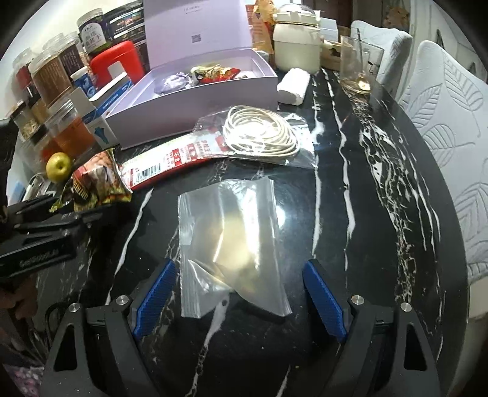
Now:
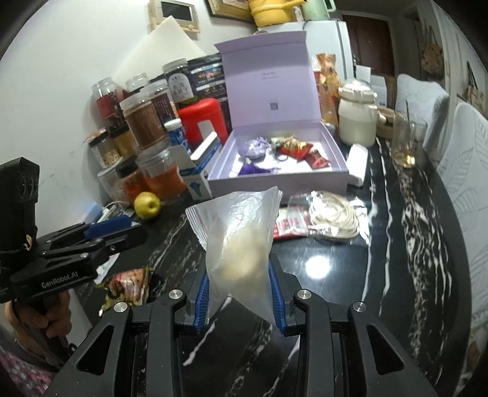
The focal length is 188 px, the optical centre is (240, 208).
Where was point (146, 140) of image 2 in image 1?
[51, 96]
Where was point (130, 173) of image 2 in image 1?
[41, 137]
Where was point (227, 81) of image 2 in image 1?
[146, 23]
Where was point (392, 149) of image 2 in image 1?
[341, 77]
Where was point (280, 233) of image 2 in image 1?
[183, 161]
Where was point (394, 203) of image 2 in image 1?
[347, 124]
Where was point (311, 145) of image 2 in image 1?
[238, 70]
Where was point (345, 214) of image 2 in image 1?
[275, 129]
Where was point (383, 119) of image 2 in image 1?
[329, 45]
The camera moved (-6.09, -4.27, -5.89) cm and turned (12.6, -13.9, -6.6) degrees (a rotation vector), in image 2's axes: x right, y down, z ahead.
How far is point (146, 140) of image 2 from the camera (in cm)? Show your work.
Match in image 1: (51, 96)
Lens distortion: too large to triangulate
Estimated depth ≈ 29.5 cm
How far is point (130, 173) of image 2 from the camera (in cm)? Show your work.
Match in image 1: (41, 137)
Lens distortion: too large to triangulate
Estimated depth ≈ 33.2 cm
